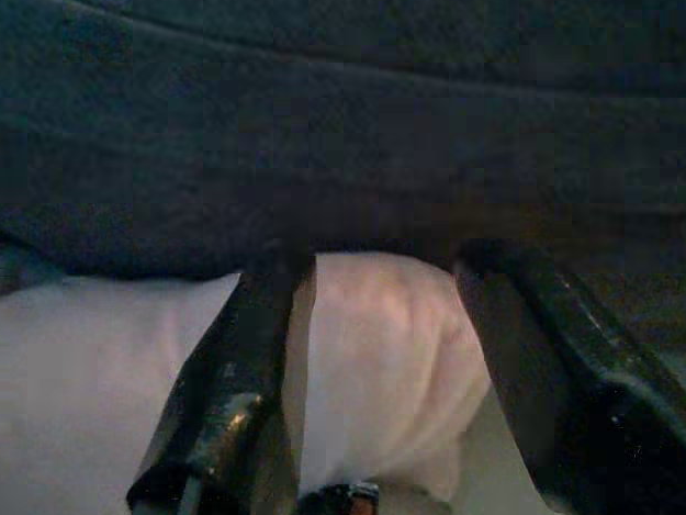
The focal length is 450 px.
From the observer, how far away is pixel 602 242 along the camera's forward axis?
16.6 cm

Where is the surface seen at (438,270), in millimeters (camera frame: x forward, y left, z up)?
(178, -38, -5)

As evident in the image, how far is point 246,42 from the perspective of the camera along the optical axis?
125 mm

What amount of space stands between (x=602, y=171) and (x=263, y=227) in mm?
122

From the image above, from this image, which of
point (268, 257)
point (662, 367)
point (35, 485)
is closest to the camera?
point (662, 367)

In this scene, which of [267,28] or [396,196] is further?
[396,196]

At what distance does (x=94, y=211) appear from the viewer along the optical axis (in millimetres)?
185

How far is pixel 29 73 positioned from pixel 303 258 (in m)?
0.12

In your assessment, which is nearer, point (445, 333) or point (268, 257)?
point (268, 257)

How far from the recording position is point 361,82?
129 millimetres

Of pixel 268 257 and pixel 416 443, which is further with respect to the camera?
pixel 416 443

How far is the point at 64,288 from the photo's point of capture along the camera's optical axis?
0.660 ft

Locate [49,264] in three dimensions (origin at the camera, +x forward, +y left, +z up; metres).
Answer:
(0.228, 0.151, -0.003)

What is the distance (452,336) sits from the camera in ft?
0.55

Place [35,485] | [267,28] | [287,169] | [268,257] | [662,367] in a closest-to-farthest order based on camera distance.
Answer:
[662,367]
[268,257]
[267,28]
[287,169]
[35,485]

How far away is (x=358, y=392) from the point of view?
16.4 centimetres

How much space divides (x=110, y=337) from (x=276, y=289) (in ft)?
0.46

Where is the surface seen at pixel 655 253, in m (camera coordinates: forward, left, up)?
(0.169, -0.120, 0.002)

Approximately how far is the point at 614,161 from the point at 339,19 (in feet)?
0.31

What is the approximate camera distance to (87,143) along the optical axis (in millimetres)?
154

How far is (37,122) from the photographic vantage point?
0.492 ft

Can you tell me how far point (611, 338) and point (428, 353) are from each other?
0.11 m
